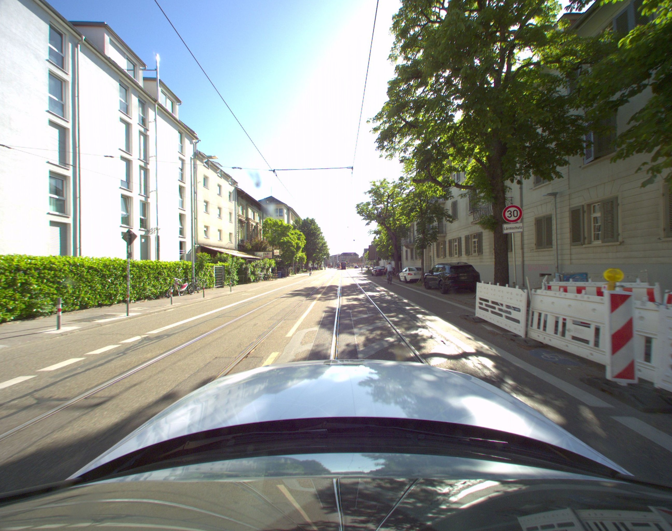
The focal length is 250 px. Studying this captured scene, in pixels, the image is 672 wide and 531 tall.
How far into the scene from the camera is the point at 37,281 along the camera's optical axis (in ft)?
26.2

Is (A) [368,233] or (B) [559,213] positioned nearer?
(B) [559,213]

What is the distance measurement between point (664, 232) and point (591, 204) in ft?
9.66

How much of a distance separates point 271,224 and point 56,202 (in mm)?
30536

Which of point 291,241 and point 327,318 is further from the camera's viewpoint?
point 291,241

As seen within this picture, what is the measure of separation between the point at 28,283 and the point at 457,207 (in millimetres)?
25755

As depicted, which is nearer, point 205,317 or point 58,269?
point 205,317

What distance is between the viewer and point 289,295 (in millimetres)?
13200

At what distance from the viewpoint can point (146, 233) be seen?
65.5 feet

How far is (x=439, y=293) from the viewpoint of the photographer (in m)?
13.5

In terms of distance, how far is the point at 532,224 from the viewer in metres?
13.8

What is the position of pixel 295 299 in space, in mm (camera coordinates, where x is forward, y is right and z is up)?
(11705, -2095, -1637)

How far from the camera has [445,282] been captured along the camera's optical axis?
12798 millimetres

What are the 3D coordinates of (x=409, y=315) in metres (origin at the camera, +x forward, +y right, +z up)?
(7.58, 2.09, -1.54)

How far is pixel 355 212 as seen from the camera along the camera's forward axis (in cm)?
2722

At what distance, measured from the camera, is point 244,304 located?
1077 cm

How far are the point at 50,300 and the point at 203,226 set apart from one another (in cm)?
2178

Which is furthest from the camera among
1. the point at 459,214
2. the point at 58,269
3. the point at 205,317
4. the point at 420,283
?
the point at 459,214

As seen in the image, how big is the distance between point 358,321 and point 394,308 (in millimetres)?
2299

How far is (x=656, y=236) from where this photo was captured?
8.20 m

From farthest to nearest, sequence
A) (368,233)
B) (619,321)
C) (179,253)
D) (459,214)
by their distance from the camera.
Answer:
(368,233)
(179,253)
(459,214)
(619,321)

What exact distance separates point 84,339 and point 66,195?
14.1 metres

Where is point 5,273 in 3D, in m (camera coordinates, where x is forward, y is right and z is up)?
(7.27, -9.69, -0.26)
